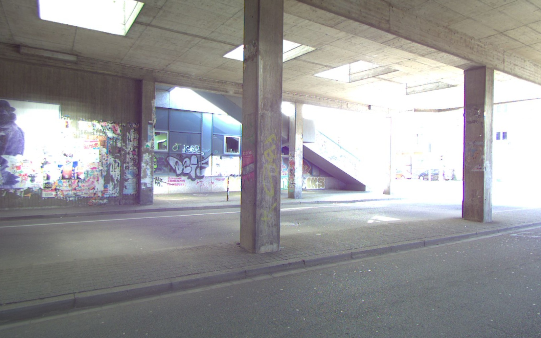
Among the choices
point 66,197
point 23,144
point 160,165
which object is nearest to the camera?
point 23,144

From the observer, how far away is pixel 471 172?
30.7 feet

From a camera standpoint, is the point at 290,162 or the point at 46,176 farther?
the point at 290,162

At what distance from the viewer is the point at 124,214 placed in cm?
969

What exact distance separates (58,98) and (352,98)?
532 inches

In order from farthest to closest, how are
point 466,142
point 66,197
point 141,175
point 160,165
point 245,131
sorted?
point 160,165
point 141,175
point 66,197
point 466,142
point 245,131

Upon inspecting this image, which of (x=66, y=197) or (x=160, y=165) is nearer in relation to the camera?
(x=66, y=197)

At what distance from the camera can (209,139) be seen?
17421 mm

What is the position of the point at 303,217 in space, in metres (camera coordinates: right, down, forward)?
(0.93, 1.32, 9.50)

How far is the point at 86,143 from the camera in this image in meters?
11.2

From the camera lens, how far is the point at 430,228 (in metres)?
7.65

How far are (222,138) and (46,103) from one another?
876cm

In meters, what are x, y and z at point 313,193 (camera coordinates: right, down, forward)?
(2.21, 1.20, 17.57)

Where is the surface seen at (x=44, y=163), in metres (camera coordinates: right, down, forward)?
(-7.34, -0.18, 10.50)

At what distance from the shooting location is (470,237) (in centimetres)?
732

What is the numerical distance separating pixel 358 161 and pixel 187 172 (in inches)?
415

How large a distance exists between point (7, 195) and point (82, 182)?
6.90ft

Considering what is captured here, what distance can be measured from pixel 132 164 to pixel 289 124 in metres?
7.49

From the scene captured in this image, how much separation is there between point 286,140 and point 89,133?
8.88m

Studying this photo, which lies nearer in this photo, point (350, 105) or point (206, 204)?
point (206, 204)

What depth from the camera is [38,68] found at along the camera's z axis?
10339 millimetres

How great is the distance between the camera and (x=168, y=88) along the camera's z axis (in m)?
16.1

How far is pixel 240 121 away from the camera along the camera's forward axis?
5523 mm
